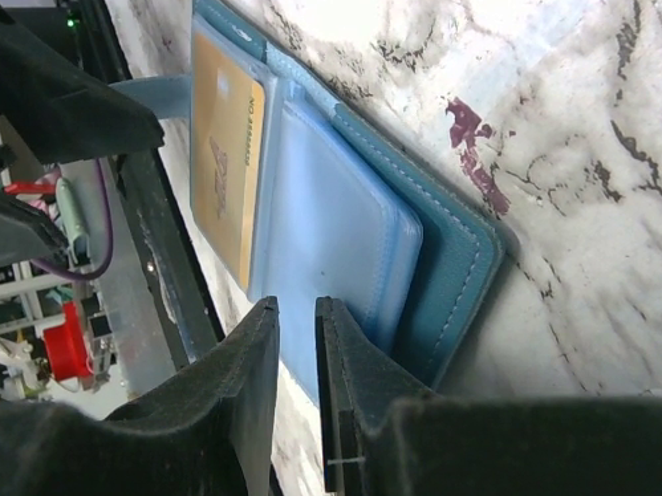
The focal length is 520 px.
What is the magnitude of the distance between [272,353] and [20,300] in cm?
236.8

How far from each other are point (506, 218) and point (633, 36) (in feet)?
0.12

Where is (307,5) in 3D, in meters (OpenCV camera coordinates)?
(-0.007, -0.067, 0.142)

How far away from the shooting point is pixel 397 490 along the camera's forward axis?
0.03 meters

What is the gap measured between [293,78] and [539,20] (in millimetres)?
79

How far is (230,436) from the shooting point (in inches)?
2.72

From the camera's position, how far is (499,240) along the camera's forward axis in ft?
0.33

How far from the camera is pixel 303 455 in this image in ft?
0.73

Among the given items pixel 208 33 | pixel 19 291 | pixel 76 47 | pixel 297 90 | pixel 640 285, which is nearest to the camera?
pixel 640 285

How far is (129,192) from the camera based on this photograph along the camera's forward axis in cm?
40.9

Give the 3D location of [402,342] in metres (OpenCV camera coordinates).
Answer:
(0.017, 0.023, 0.128)

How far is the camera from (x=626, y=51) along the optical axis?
7.5 cm

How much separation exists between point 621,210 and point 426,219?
0.04 m

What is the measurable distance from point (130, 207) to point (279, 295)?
0.929 ft

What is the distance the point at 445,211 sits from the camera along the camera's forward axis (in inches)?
4.20

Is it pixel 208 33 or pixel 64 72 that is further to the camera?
pixel 64 72

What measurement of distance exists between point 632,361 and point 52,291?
2.33m

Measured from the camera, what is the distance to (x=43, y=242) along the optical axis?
6.26 inches

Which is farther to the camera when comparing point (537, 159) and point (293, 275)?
point (293, 275)

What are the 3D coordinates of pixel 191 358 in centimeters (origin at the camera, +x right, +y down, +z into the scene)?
(-9.6, 7.6, 35.6)

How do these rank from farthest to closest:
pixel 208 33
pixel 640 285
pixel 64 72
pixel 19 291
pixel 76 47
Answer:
pixel 19 291 > pixel 76 47 > pixel 64 72 > pixel 208 33 > pixel 640 285

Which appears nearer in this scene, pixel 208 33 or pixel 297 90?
pixel 297 90

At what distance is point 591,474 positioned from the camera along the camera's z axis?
31 millimetres
